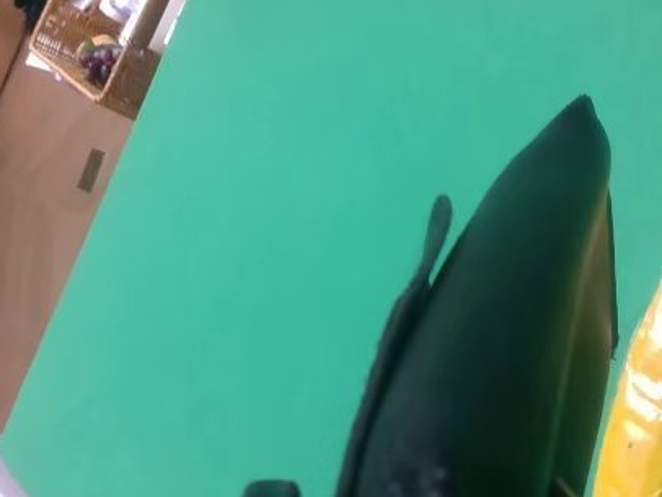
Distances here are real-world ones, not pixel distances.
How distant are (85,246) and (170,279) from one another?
0.458ft

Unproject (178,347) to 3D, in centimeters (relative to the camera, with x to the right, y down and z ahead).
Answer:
(-9.4, 6.2, 61.0)

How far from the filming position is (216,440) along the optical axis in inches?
21.39

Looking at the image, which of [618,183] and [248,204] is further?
[248,204]

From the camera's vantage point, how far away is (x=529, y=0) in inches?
19.25

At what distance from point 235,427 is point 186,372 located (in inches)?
2.78

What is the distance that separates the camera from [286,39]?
0.65 meters

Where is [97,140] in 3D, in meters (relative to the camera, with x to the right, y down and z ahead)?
(-0.715, -0.328, 3.054)

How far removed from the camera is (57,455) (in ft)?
2.20

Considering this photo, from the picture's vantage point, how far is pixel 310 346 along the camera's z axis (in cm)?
51.4

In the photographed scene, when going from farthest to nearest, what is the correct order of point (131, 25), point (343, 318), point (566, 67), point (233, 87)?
point (131, 25) > point (233, 87) > point (343, 318) > point (566, 67)

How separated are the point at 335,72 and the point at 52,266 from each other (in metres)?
2.50

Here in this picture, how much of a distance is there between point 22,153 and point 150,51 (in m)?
2.25

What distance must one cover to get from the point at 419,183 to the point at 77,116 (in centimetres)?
289.9

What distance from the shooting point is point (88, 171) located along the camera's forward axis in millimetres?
3016

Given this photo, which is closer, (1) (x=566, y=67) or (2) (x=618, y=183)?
(2) (x=618, y=183)

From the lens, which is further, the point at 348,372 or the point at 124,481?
the point at 124,481

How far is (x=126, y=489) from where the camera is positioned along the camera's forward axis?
0.59 metres

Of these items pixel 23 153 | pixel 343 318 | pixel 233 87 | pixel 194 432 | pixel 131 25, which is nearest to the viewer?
pixel 343 318

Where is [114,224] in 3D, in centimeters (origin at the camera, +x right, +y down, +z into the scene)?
(-16.1, -1.8, 74.0)

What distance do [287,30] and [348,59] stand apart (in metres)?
0.08

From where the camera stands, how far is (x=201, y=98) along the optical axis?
0.71 metres

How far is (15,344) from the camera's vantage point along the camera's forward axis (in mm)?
2926
